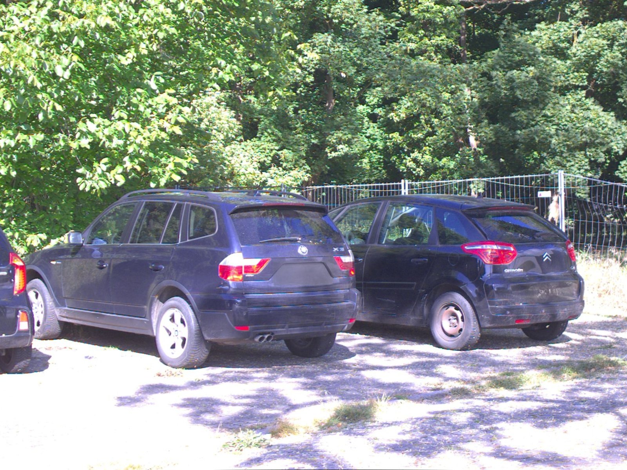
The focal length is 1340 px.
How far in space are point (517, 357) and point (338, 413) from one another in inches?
176

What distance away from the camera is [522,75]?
37790mm

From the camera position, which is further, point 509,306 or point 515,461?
point 509,306

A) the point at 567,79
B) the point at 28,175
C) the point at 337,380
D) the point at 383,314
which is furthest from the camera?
the point at 567,79

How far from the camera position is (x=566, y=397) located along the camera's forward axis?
36.9ft

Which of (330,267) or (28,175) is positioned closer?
(330,267)

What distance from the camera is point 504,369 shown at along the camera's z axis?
519 inches

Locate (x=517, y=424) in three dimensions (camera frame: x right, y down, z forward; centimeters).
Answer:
(148, 137, 974)

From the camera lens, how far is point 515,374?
504 inches

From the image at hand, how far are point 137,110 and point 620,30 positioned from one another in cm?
2167

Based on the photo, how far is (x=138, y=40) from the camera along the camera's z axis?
19305mm

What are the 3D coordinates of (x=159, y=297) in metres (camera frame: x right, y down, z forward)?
(-1.47, 0.59, 12.84)

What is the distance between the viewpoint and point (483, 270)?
14.1 metres

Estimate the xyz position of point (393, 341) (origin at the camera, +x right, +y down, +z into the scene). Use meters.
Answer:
(0.91, 1.21, 15.28)

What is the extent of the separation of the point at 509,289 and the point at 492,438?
16.4ft

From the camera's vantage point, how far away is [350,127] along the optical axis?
3796 cm

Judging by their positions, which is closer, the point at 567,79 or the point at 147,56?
the point at 147,56

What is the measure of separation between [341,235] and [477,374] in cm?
184

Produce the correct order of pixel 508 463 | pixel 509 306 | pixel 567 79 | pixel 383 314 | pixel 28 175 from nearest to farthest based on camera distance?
pixel 508 463
pixel 509 306
pixel 383 314
pixel 28 175
pixel 567 79

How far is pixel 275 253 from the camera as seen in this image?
40.4ft

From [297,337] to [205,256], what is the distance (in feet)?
3.78

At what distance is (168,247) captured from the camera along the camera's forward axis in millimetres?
13140

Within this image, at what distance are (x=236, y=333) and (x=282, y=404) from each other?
5.42ft
